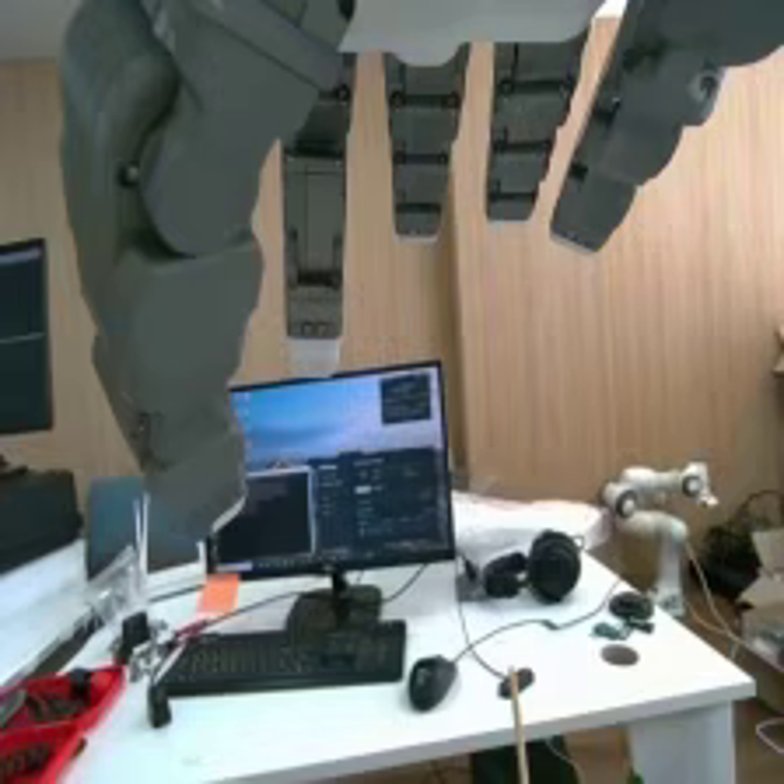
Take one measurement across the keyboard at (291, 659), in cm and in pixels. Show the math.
Actual span ~ 43.1 cm
Opposite edges: (172, 667), (402, 653)
Span in the image = sqrt((402 - 172)**2 + (667 - 653)**2) = 230 px
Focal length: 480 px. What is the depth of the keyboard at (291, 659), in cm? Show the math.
Depth = focal length * actual span / span in the image = 480 * 43.1 / 230 = 89.9 cm
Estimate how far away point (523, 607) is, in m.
0.985
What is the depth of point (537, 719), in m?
0.683
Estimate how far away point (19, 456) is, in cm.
264.4
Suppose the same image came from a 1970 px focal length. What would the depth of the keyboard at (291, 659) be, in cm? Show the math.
Depth = focal length * actual span / span in the image = 1970 * 43.1 / 230 = 369.2 cm
